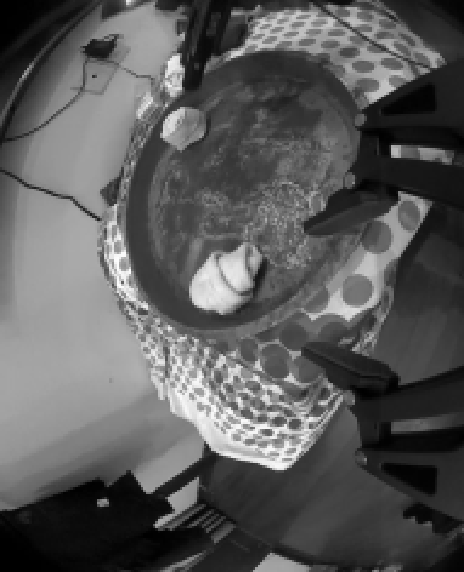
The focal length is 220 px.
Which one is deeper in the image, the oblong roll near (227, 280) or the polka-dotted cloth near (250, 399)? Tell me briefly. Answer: That's the polka-dotted cloth.
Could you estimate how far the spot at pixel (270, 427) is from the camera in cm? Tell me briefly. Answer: Roughly 33.6 centimeters.
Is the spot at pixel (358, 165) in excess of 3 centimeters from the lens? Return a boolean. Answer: True
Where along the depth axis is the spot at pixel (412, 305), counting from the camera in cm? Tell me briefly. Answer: Its depth is about 61.0 centimeters.
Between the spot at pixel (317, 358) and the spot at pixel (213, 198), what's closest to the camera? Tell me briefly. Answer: That would be the spot at pixel (317, 358).
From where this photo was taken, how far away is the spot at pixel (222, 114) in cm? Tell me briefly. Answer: I'd estimate 20.7 centimeters.
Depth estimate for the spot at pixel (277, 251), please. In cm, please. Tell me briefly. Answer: Its depth is about 18.2 centimeters.
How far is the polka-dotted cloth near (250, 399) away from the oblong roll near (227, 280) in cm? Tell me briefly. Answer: Roughly 25.5 centimeters.
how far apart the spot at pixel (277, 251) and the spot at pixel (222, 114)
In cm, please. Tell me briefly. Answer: 19.4 centimeters or so.
